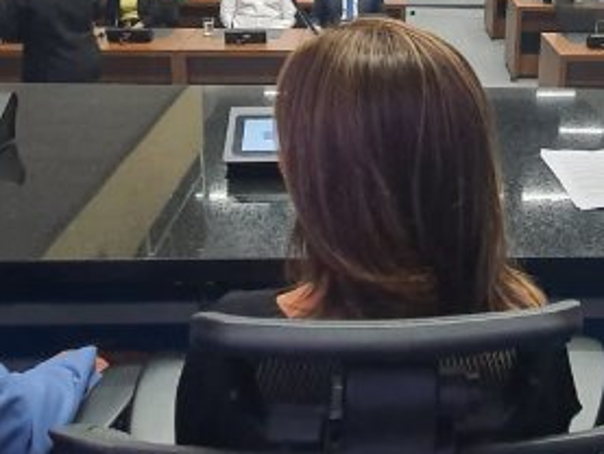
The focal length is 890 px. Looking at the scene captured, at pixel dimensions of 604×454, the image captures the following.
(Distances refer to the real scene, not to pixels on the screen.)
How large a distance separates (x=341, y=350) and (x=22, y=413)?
626mm

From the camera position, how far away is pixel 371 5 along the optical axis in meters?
5.74

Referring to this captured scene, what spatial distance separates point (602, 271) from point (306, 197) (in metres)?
0.63

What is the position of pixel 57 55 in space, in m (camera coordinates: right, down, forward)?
(-1.12, -0.80, 4.29)

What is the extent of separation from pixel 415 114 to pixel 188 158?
1.01 metres

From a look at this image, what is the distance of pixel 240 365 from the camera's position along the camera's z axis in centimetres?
66

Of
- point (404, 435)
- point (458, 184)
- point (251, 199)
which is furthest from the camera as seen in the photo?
point (251, 199)

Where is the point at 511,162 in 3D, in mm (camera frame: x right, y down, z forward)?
(411, -126, 1695)

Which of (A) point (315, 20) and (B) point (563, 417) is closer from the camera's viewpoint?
(B) point (563, 417)

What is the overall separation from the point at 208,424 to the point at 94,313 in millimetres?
1199

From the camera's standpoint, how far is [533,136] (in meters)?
1.85

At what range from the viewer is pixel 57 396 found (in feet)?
3.87

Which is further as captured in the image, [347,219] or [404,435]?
[347,219]

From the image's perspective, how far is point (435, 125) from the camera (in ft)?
2.71

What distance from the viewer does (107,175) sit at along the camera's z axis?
1674mm

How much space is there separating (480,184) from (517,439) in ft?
0.92

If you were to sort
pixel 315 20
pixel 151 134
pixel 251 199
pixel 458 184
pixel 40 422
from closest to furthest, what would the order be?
pixel 458 184 < pixel 40 422 < pixel 251 199 < pixel 151 134 < pixel 315 20

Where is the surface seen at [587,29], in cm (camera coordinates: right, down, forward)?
(209, -144, 622)

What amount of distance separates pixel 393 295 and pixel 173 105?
139 centimetres

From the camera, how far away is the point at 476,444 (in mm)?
649

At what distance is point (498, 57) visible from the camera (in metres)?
7.70

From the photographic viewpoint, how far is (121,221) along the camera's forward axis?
1469 millimetres
